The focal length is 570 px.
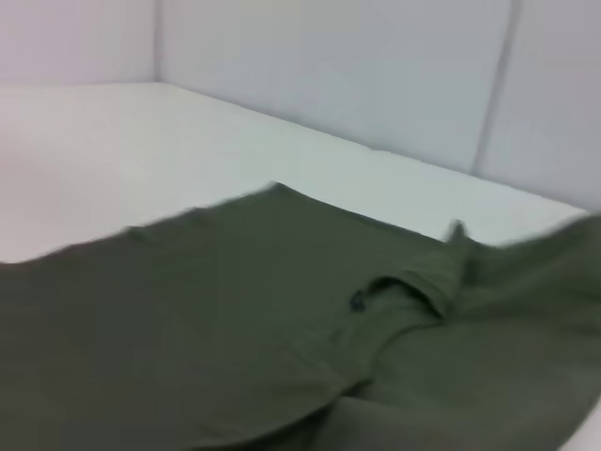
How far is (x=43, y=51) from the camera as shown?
1045 mm

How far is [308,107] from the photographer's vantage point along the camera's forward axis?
1.101 meters

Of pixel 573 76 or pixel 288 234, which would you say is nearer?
pixel 288 234

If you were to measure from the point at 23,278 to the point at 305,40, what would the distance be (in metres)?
0.774

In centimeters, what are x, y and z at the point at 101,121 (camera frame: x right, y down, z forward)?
(-30.8, -17.2, 92.1)

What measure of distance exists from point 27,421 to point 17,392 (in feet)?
0.087

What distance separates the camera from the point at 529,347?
442 mm

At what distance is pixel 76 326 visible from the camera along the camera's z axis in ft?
1.277

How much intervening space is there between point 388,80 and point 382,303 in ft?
2.034

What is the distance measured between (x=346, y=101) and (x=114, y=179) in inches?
20.21

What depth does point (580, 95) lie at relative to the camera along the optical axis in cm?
82.7

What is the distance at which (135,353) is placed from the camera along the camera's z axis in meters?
0.371

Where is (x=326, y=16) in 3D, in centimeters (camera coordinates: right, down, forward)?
(5.7, -38.1, 103.2)

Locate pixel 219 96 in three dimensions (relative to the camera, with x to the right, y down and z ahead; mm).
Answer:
(-160, -284, 1225)

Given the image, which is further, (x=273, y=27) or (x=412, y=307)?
(x=273, y=27)

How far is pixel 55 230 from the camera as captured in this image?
0.529m

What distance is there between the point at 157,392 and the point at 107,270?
16.0cm

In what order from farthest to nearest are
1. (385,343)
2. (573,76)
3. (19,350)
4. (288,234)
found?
(573,76), (288,234), (385,343), (19,350)

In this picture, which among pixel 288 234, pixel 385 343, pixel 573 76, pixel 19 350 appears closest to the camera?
pixel 19 350

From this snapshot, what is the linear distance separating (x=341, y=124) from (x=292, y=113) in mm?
112

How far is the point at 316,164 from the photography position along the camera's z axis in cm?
87.1

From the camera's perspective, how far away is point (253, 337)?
0.406 m

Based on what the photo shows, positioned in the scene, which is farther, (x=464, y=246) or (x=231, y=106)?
(x=231, y=106)
